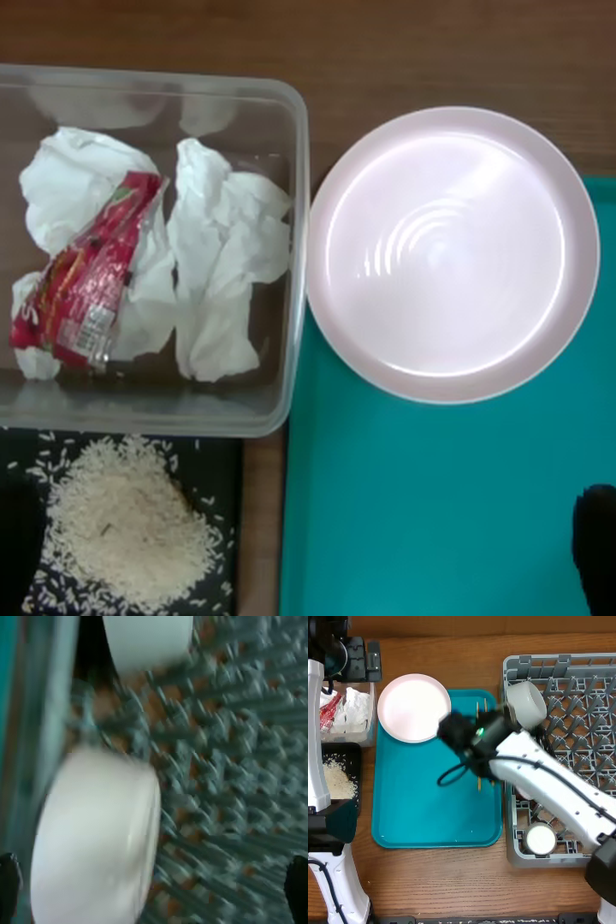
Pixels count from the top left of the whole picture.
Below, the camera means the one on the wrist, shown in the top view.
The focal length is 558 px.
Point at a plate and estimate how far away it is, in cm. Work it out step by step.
Pixel: (450, 254)
Opposite edges: (453, 108), (453, 403)
Apparent size = 403 - 108 = 295 px
Actual size ≈ 18.8 cm
Depth = focal length * actual size / apparent size = 558 * 18.8 / 295 = 35.6 cm
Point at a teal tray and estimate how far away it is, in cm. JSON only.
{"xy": [449, 496], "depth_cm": 38.0}
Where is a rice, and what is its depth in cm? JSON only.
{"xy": [129, 540], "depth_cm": 37.6}
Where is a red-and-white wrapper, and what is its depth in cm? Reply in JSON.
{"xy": [79, 281], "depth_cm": 33.9}
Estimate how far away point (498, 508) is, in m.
0.38
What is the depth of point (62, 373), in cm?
36.5
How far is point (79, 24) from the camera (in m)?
0.39
